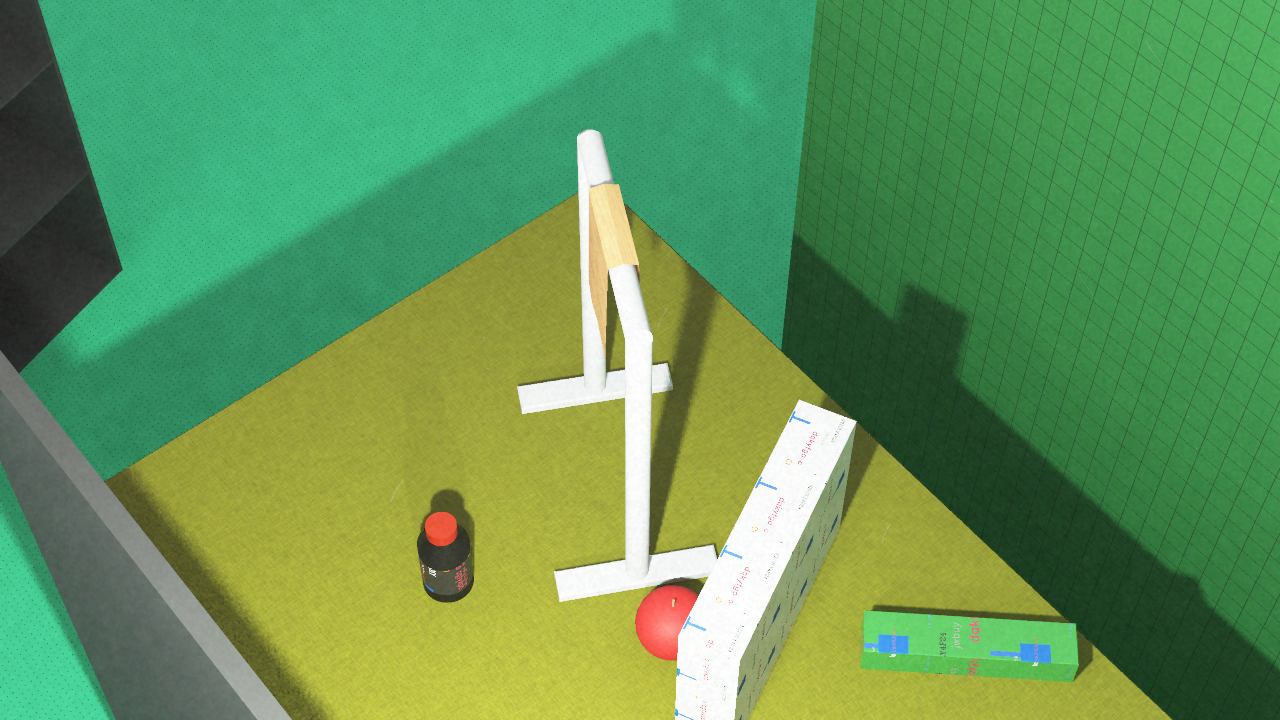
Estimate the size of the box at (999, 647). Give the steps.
True span ≈ 20.3 cm
Endpoints: (861, 639), (1077, 653)
Apparent span = √((1077 - 861)² + (653 - 639)²) = 216 px
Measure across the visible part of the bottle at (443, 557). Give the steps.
True span ≈ 4.9 cm
Endpoints: (419, 560), (470, 554)
Apparent span = √((470 - 419)² + (560 - 554)²) = 51 px
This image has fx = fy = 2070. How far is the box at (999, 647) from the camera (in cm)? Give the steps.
Depth = focal length · true span / apparent span = 2070 · 20.3 / 216 = 194.5 cm
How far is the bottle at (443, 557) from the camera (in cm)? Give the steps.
Depth = focal length · true span / apparent span = 2070 · 4.9 / 51 = 198.9 cm
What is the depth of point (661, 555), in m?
2.04
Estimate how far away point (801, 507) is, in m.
1.86
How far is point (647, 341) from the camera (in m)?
1.72
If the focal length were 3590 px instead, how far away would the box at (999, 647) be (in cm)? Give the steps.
Depth = focal length · true span / apparent span = 3590 · 20.3 / 216 = 337.4 cm
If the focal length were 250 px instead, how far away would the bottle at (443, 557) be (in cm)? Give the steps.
Depth = focal length · true span / apparent span = 250 · 4.9 / 51 = 24.0 cm
